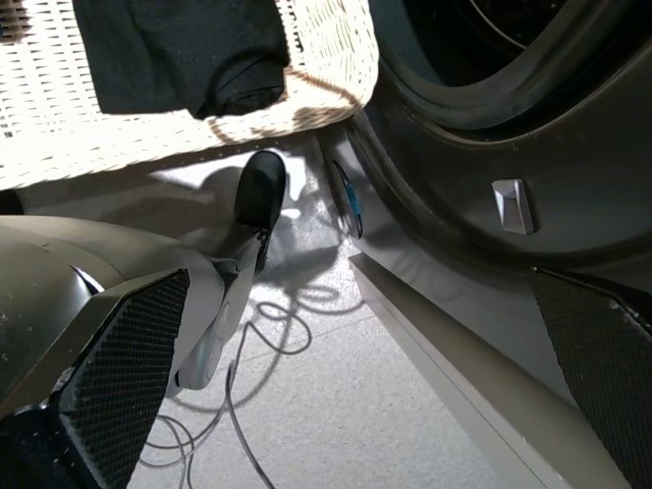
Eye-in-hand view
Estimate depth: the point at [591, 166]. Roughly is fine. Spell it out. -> fourteen centimetres
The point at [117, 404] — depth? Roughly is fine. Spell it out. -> seven centimetres
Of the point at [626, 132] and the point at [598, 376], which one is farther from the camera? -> the point at [626, 132]
